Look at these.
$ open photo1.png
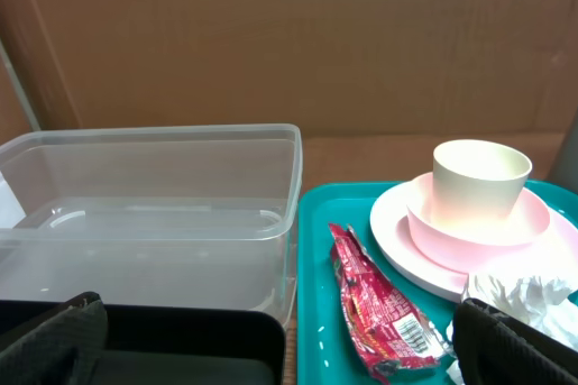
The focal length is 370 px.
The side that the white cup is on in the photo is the right.
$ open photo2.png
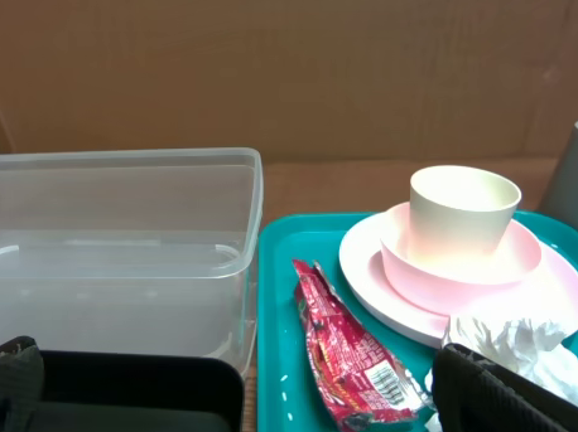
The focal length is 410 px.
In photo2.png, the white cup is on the right.
